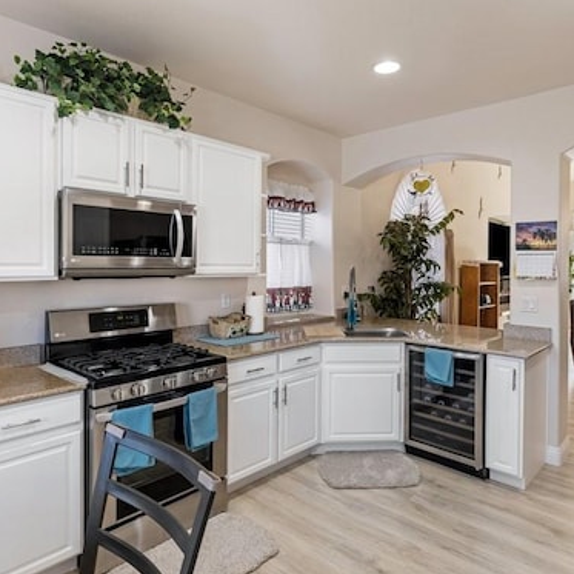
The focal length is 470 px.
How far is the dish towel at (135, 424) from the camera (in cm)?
227.1
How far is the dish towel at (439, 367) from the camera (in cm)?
336.1
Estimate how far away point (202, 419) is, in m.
2.594
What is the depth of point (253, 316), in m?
3.592
